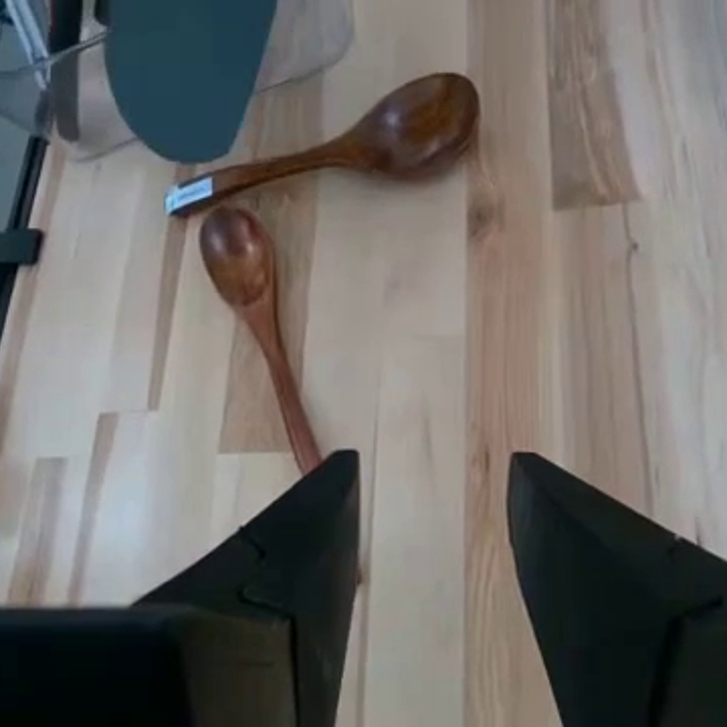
1. Suppose a calibration error shifted a marker from the grey spatula blade at 182,43 to the dark wooden spoon at 410,138. In which direction is the shift, left or right?
right
2. Suppose the spoon handle at 223,182 was the goal and the gripper had been traveling to the left as the camera sees it. Has it stopped short or overshot?
stopped short
3. Scanning the photo from left to right, which object comes up first: the spoon handle at 223,182 or the dark wooden spoon at 410,138?
the spoon handle
